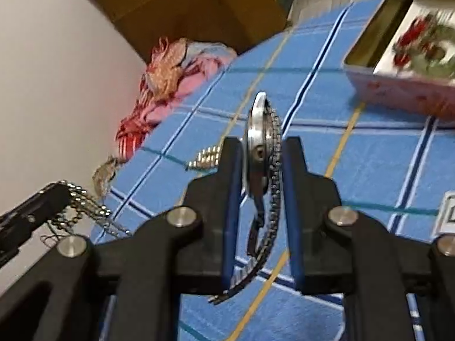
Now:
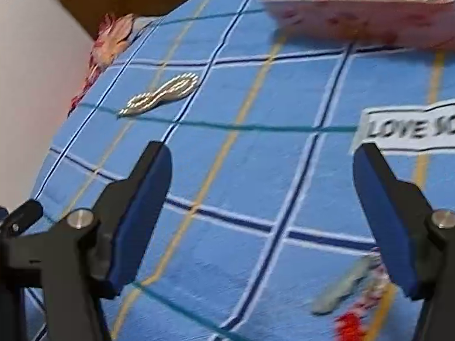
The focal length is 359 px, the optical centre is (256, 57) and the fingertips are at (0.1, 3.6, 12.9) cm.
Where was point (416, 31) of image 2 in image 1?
out of view
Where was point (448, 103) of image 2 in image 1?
out of view
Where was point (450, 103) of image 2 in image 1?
out of view
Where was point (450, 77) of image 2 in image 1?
out of view
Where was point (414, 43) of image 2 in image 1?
out of view
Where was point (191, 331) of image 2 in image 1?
out of view
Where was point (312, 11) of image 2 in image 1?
[398, 87]
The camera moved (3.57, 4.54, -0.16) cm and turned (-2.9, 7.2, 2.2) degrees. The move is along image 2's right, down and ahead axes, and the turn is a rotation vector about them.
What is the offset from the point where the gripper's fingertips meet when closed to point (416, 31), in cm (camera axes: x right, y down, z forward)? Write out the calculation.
In image 1: out of view, so can't triangulate
Depth by eye ≈ 24.0 cm
Right of the camera ≈ 11.5 cm
Down from the camera ≈ -1.9 cm
From the fingertips = (right, down, depth) - fingertips = (11.5, -1.9, 24.0) - (0.1, 3.6, 12.9) = (11.4, -5.5, 11.1) cm
Is that point where the fingertips would close? no
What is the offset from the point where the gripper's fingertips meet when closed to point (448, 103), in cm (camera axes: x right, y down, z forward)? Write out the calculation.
In image 1: out of view, so can't triangulate
Depth by eye ≈ 20.6 cm
Right of the camera ≈ 12.4 cm
Down from the camera ≈ 2.9 cm
From the fingertips = (right, down, depth) - fingertips = (12.4, 2.9, 20.6) - (0.1, 3.6, 12.9) = (12.3, -0.7, 7.7) cm
Is that point where the fingertips would close? no
